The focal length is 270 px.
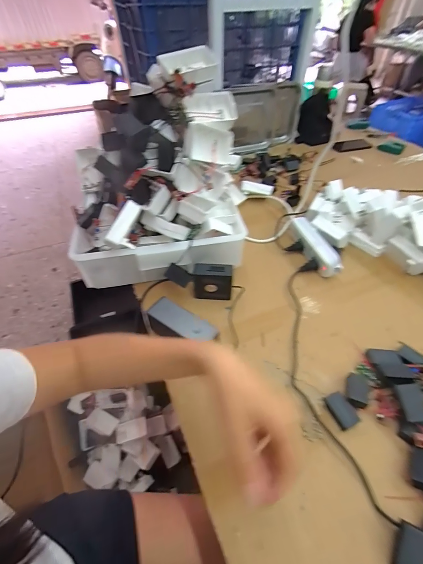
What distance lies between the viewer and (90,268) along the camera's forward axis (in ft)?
1.671

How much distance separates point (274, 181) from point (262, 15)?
0.580 meters

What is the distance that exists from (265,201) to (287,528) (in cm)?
70.1

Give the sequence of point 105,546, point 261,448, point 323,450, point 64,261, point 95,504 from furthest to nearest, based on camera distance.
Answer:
point 64,261
point 95,504
point 105,546
point 323,450
point 261,448

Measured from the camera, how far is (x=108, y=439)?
0.819 m

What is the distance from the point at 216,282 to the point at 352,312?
276 mm

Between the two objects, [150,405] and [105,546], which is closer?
[105,546]

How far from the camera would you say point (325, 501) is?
33.5 centimetres

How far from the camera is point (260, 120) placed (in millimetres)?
1023

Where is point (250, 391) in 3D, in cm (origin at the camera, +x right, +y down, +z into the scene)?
(4.0, 11.1, 27.4)

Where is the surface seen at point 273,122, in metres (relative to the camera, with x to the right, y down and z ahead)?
(0.237, -0.606, 1.029)

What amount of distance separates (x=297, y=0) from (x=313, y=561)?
4.468 feet

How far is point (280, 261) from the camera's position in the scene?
2.014 feet

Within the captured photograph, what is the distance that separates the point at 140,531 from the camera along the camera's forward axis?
1.448 feet

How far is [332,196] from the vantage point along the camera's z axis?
695 mm

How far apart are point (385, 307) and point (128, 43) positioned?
1.350 metres

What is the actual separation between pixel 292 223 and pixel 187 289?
30.4cm

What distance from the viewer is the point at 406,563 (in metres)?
0.289

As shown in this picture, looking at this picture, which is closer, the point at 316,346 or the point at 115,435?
the point at 316,346

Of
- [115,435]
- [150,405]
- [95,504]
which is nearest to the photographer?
[95,504]

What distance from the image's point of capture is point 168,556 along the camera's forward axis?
41.5 centimetres

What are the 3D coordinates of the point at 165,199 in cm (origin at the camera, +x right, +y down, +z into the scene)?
(-8.3, -15.0, 49.0)

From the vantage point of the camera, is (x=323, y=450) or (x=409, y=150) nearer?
(x=323, y=450)
